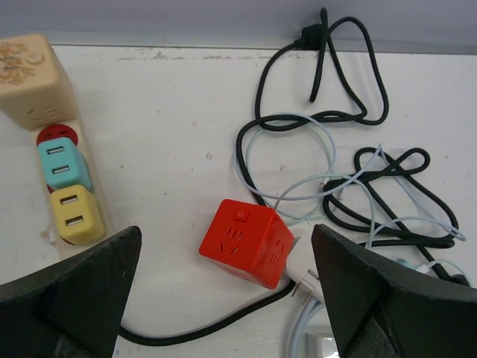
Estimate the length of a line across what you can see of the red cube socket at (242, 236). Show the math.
True size ≈ 7.8 cm
Endpoints: (211, 224), (287, 255)
Size in pixels = √((287 - 211)² + (255 - 224)²) = 82 px
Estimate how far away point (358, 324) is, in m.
0.094
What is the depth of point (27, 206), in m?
0.284
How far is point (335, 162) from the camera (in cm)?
37.3
